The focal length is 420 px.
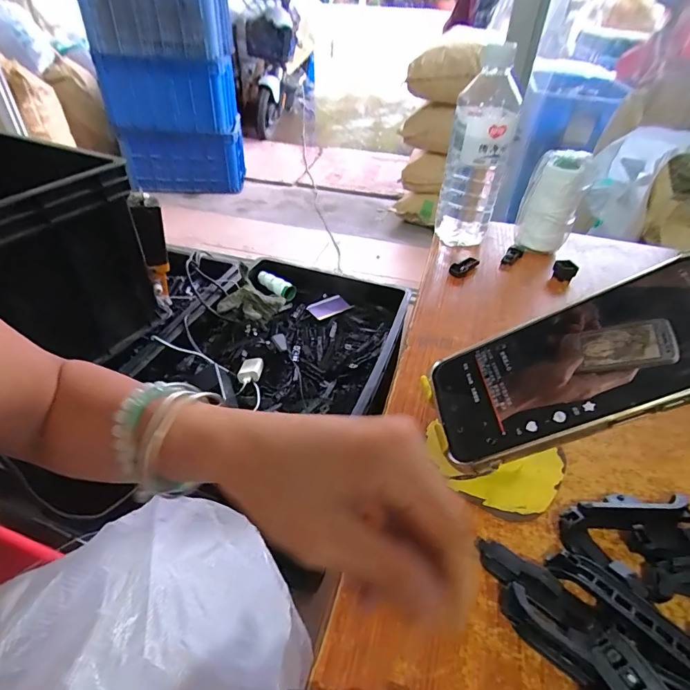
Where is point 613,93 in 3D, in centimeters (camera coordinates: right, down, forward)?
(108.5, -101.5, 170.4)

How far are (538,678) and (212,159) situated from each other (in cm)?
233.7

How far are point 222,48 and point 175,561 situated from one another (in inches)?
86.45

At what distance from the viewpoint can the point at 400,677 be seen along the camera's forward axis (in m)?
0.200

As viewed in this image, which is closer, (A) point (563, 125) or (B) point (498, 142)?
(B) point (498, 142)

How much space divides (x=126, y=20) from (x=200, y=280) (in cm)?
155.7

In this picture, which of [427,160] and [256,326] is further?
[427,160]

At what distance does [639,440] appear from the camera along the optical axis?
318mm

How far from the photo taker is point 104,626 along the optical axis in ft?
0.998

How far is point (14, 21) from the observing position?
6.404 ft

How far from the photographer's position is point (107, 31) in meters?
1.803

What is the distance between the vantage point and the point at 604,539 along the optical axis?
0.258 meters

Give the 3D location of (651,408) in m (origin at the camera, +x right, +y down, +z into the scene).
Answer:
(0.147, 0.031, 0.203)

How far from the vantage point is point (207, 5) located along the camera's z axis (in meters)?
1.806

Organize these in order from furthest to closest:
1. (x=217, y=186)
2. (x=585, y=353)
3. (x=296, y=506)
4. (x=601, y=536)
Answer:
(x=217, y=186)
(x=601, y=536)
(x=585, y=353)
(x=296, y=506)

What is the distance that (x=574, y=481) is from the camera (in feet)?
0.946

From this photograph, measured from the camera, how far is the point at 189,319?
2.979 feet

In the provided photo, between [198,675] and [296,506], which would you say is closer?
[296,506]

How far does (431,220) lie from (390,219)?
0.218 metres

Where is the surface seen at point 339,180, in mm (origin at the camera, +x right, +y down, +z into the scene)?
(-33, -939, 2403)

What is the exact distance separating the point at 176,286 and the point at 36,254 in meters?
0.369

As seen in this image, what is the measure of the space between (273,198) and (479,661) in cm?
223.4

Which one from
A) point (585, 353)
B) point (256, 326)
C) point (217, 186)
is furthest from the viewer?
point (217, 186)
